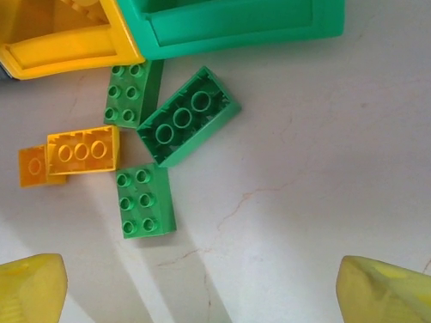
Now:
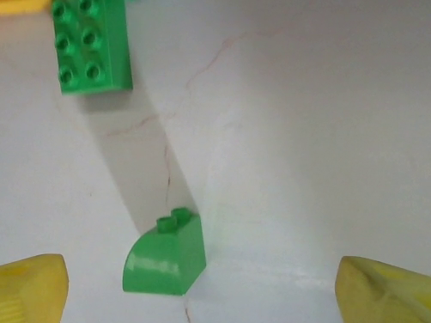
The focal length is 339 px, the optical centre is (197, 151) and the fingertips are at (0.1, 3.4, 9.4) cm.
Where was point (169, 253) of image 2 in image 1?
out of view
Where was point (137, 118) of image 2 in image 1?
[181, 252]
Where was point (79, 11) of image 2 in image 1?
[136, 180]
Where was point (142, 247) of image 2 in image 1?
out of view
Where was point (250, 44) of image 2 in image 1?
[263, 196]
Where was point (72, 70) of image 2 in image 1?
[132, 222]
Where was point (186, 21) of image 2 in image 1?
[214, 180]
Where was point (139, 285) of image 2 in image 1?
out of view
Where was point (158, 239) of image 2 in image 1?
out of view
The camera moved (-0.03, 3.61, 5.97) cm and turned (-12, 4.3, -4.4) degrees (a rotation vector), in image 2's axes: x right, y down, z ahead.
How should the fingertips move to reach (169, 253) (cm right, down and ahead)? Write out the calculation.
In image 1: out of view, so can't triangulate
Depth by eye ≈ 14.8 cm
Right of the camera = (x - centre x) × depth / focal length = (169 - 197) × 14.8 / 339 = -1.2 cm
Down from the camera = (y - centre y) × depth / focal length = (253 - 151) × 14.8 / 339 = 4.5 cm
Offset = (right, down, depth) - fingertips = (-1.2, 4.5, 14.8) - (0.1, 3.4, 9.4) = (-1.3, 1.1, 5.4) cm
Between the fingers? no
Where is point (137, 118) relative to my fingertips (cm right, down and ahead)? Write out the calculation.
In image 1: (181, 252)
Lens distortion: small
Without the rotation = (181, 252) rotated by (12, -4.3, 4.4) degrees = (152, 176)
Disparity in y = 176 - 118 = 58 px
Pixels from centre = 176 - 151 = 25 px
Depth = (focal length × move down - pixels from centre × move ahead) / disparity = (339 × 3.61 - 25 × 5.97) / 58 = (1223.79 - 149.25) / 58 = 1074.54 / 58 = 18.5 cm
Right of the camera = (x - centre x) × depth / focal length = (137 - 197) × 18.5 / 339 = -3.3 cm
Down from the camera = (y - centre y) × depth / focal length = (118 - 151) × 18.5 / 339 = -1.8 cm
Offset = (right, down, depth) - fingertips = (-3.3, -1.8, 18.5) - (0.1, 3.4, 9.4) = (-3.4, -5.2, 9.1) cm
Between the fingers? no
